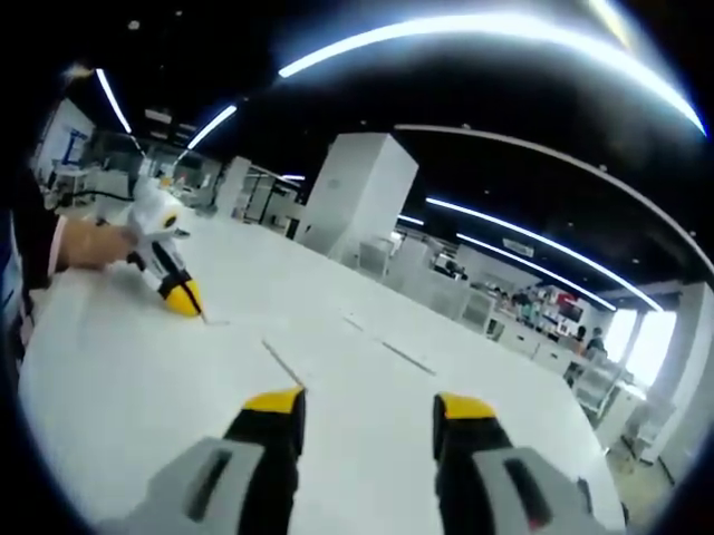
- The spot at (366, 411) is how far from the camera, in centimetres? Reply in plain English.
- From the viewpoint of this photo, the spot at (366, 411) is 23.4 cm away.
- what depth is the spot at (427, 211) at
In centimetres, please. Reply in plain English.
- Along the camera's viewing axis, the spot at (427, 211) is 474.1 cm out.
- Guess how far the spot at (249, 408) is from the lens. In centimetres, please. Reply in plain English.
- In this image, the depth of the spot at (249, 408) is roughly 7.5 cm.
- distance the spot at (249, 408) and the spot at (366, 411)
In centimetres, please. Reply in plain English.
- Between the spot at (249, 408) and the spot at (366, 411), the distance is 19.0 cm.
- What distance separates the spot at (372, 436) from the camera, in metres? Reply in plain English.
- The spot at (372, 436) appears at a camera distance of 0.197 m.
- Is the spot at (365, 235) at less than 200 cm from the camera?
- Nope.
